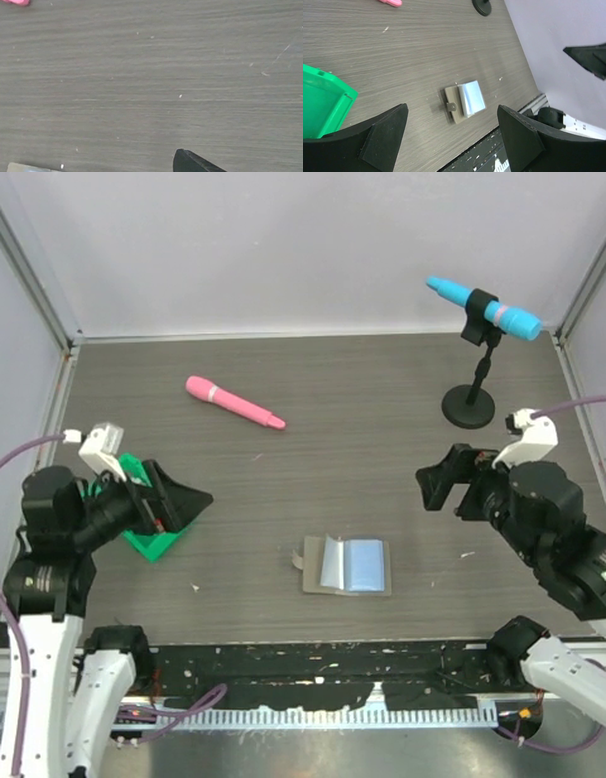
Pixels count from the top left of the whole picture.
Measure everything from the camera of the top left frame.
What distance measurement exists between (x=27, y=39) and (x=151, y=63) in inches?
7.89

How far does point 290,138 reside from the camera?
39.0 centimetres

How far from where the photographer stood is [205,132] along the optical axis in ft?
1.334

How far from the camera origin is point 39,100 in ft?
1.516

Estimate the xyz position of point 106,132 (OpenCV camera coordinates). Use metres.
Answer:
(-0.058, 0.060, 0.427)

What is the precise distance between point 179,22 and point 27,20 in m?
0.235

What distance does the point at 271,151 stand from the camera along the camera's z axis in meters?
0.387

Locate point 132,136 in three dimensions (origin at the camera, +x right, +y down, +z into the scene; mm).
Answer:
(-24, 62, 419)

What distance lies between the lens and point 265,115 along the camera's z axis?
0.403 m

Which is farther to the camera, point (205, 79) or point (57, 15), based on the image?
point (57, 15)

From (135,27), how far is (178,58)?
77 millimetres

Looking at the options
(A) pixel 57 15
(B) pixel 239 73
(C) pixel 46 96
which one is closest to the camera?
(B) pixel 239 73

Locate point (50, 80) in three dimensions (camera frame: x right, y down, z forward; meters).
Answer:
(-0.144, -0.009, 0.470)

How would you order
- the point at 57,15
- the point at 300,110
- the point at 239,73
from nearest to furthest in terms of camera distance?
the point at 300,110
the point at 239,73
the point at 57,15

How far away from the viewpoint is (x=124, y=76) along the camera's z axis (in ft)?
1.480

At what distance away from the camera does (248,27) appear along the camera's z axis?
0.445 metres

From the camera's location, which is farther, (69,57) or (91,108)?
(69,57)

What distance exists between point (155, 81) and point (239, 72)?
0.099 metres

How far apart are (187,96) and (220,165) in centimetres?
9.0

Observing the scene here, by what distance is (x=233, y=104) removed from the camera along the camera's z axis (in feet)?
1.355

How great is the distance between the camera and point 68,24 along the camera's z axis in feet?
1.639

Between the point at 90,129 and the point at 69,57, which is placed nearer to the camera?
the point at 90,129
